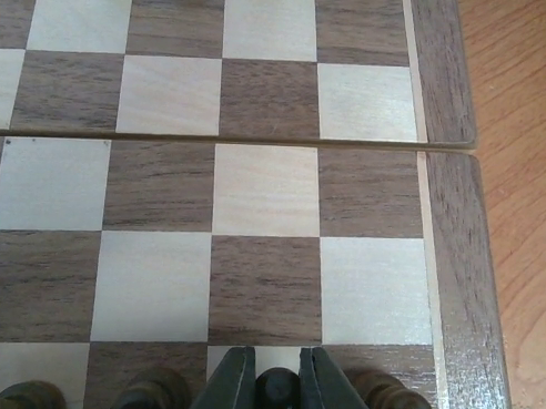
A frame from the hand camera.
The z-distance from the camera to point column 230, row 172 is 0.128 metres.
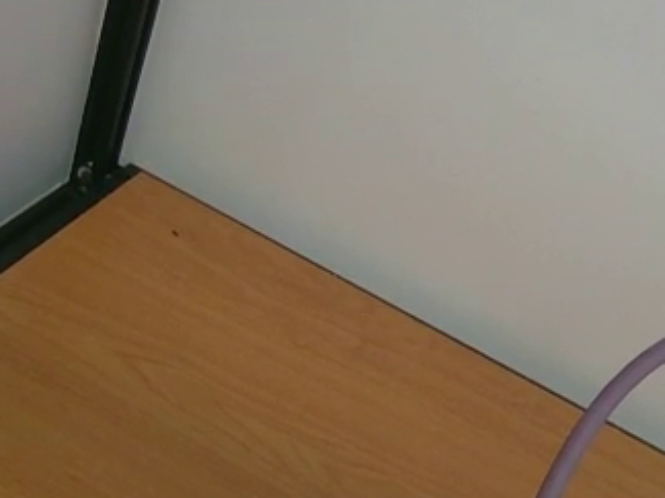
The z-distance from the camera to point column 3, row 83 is 0.569 metres.
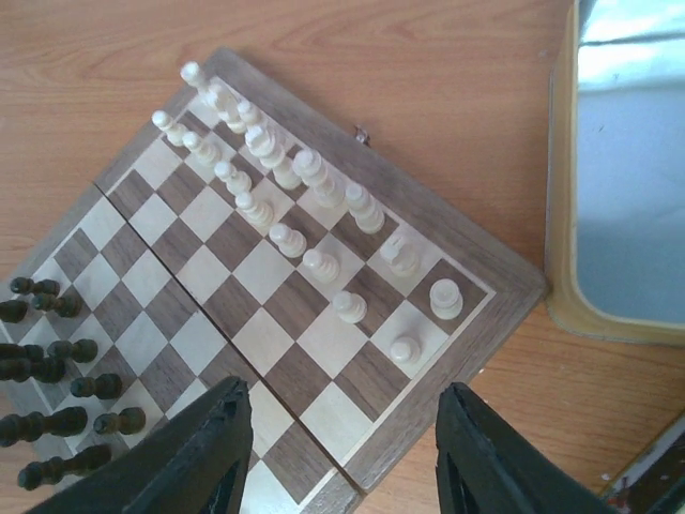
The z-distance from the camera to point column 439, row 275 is 0.227 metres.
